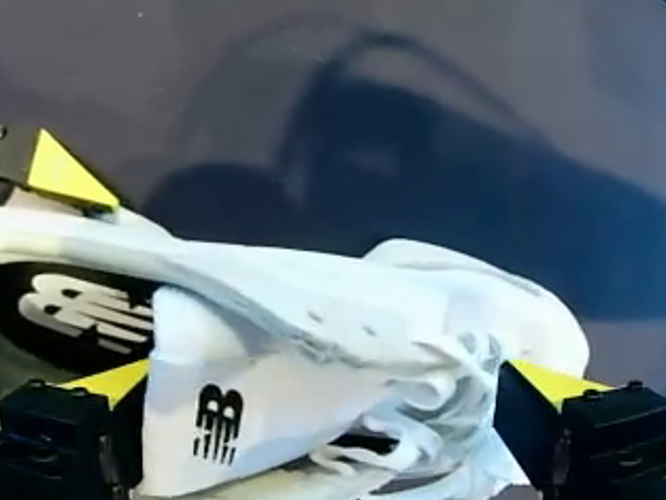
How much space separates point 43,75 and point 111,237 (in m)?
0.120

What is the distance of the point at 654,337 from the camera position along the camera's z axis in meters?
0.300

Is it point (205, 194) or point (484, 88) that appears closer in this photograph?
point (205, 194)

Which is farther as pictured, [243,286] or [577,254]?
[577,254]

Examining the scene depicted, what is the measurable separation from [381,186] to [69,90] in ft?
0.504

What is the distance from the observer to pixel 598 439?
0.231ft

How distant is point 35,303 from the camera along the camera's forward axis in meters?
0.131

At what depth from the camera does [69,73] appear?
0.535 ft

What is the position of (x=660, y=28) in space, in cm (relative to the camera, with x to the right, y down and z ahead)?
(30.8, -19.7, 29.7)

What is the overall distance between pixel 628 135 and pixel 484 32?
0.489 ft

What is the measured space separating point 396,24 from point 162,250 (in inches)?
6.99

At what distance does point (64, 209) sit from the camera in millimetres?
145

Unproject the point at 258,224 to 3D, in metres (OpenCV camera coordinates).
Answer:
(-0.033, -0.011, 0.195)

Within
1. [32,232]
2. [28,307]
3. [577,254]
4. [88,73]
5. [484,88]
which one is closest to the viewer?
[32,232]

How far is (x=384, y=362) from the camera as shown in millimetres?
118

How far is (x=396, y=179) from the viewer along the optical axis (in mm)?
215

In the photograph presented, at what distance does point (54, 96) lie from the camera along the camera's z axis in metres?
0.162
